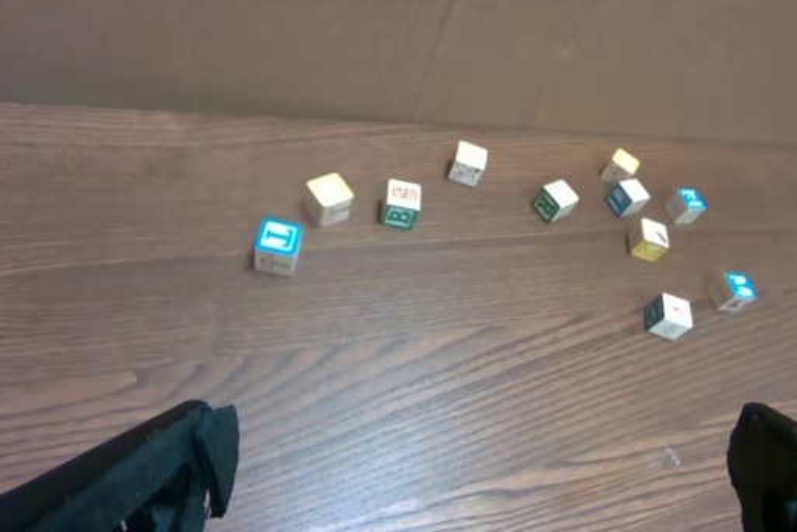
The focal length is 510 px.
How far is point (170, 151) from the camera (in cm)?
43.7
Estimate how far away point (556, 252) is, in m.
0.519
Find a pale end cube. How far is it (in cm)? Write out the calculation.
Position in the image: (468, 167)
Opposite edges: (463, 182), (475, 145)
Apparent size = √((475 − 463)² + (182 − 145)²) = 39 px
Actual size ≈ 4.0 cm
Depth = focal length × actual size / apparent size = 510 × 4.0 / 39 = 52.3 cm
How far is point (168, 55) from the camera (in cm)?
43.9
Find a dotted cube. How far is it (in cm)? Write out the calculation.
Position in the image: (626, 198)
Opposite edges: (613, 211), (640, 183)
Apparent size = √((640 − 613)² + (211 − 183)²) = 39 px
Actual size ≈ 4.3 cm
Depth = focal length × actual size / apparent size = 510 × 4.3 / 39 = 56.2 cm
